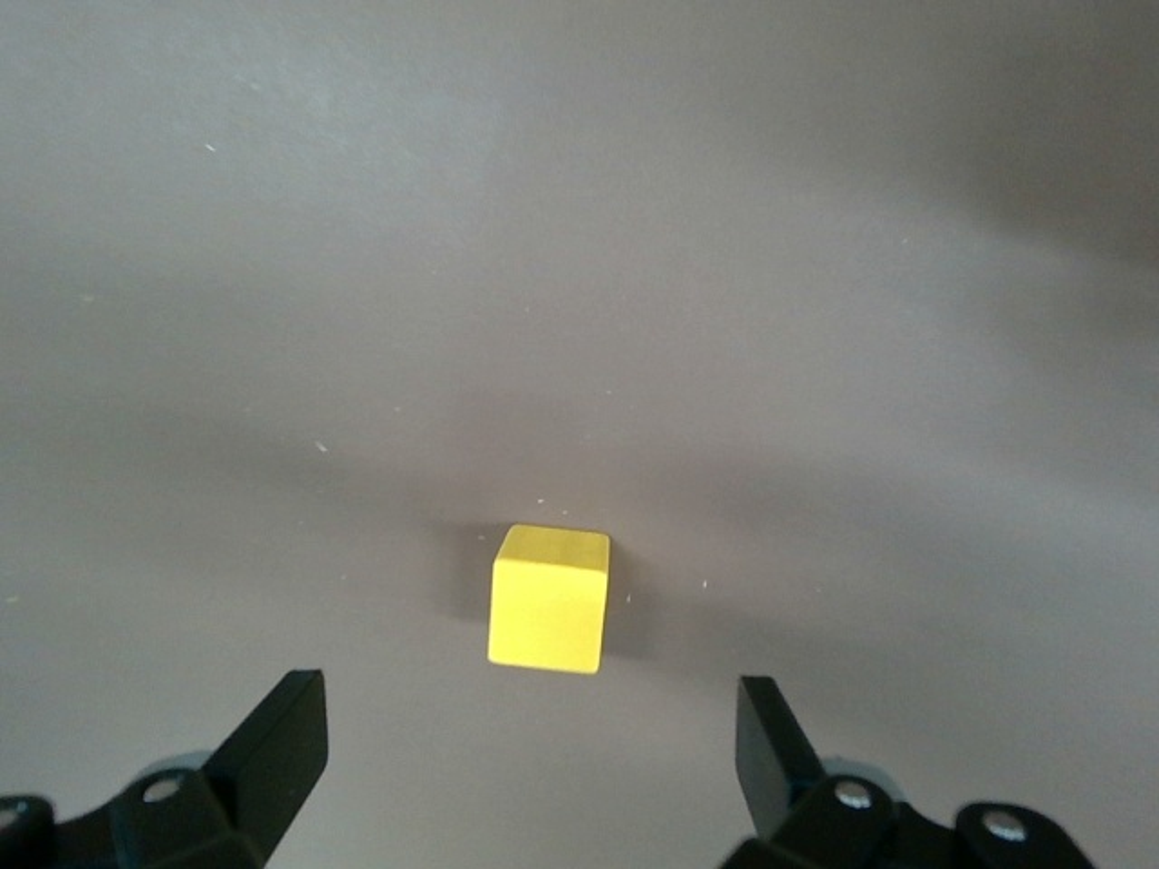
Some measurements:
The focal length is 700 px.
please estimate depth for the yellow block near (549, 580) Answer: about 0.30 metres
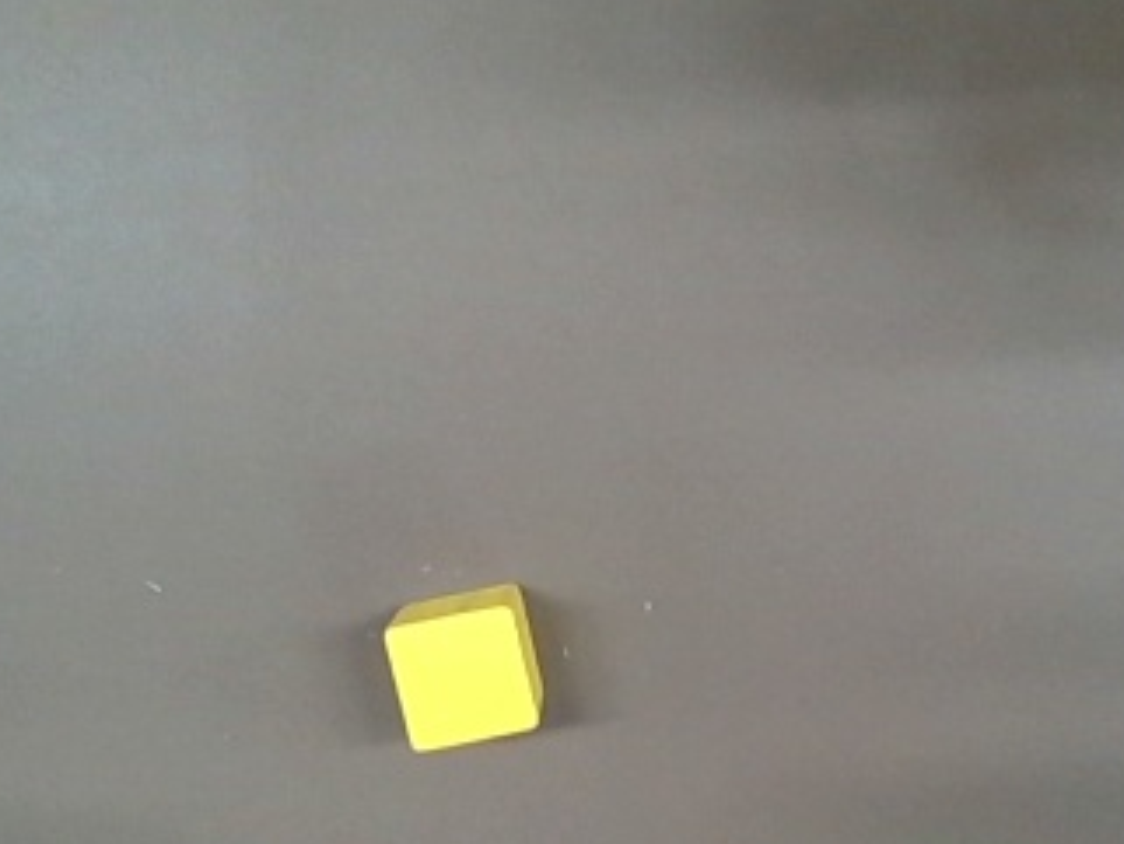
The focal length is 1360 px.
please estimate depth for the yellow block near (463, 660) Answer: about 0.51 metres
